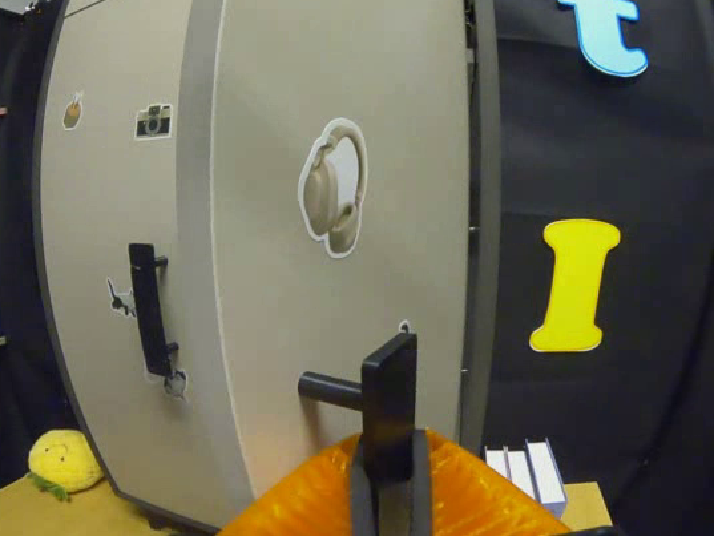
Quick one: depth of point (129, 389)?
29.9 centimeters

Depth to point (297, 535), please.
7.8 centimeters

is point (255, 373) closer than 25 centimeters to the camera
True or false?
true

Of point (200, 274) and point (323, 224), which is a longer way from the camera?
point (323, 224)

